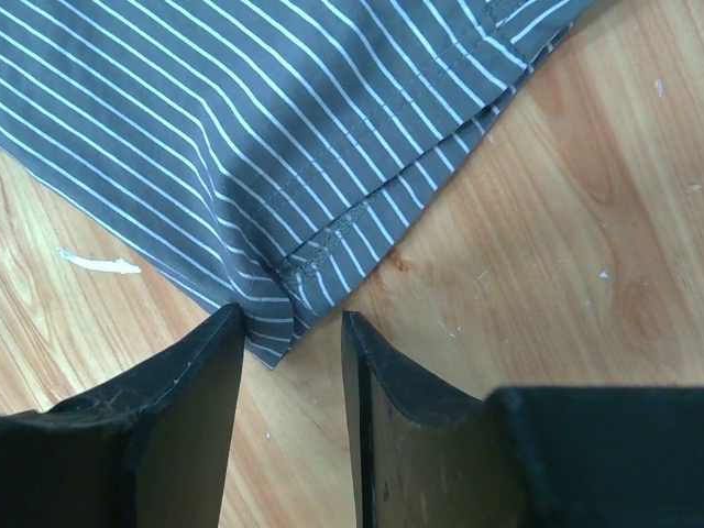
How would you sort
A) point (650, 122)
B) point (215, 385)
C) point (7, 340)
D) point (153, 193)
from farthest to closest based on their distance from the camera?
point (7, 340), point (153, 193), point (650, 122), point (215, 385)

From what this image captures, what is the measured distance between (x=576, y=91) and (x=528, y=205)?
3.1cm

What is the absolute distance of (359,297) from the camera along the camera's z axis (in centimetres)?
15.0

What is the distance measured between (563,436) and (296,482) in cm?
15.6

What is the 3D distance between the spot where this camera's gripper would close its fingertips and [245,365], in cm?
2.9

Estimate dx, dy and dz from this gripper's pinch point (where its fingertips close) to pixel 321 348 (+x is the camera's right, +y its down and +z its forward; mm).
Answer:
(9, 11, 8)

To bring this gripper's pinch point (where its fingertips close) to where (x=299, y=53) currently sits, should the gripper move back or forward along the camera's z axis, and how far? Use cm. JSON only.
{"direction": "back", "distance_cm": 1.9}

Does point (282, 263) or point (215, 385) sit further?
point (282, 263)

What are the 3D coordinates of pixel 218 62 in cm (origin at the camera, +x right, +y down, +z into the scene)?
(-4.0, -6.0, 13.6)

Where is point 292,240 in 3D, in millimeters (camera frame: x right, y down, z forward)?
(-19, -7, 147)

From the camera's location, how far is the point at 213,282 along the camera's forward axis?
15.3cm

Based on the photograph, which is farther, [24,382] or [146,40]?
[24,382]

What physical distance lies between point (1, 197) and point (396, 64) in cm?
14.7

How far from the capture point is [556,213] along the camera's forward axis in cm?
13.7

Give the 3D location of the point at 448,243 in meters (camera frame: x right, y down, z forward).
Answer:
(0.028, -0.006, 0.143)

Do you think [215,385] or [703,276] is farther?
[703,276]

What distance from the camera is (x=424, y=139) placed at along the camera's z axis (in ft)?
0.44

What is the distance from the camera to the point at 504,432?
0.118 feet

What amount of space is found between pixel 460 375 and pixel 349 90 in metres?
0.09

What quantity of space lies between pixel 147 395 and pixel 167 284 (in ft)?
0.29

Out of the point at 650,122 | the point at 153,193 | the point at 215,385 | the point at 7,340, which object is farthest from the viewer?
the point at 7,340

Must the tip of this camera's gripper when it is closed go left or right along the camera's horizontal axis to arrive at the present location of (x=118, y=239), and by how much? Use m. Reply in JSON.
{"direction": "left", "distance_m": 0.062}

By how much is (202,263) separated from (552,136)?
4.36 inches

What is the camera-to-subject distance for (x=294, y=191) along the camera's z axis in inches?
5.62

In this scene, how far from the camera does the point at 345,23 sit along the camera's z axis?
0.13 metres

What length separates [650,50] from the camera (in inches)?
4.90

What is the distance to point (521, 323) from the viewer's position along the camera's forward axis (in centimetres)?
14.5
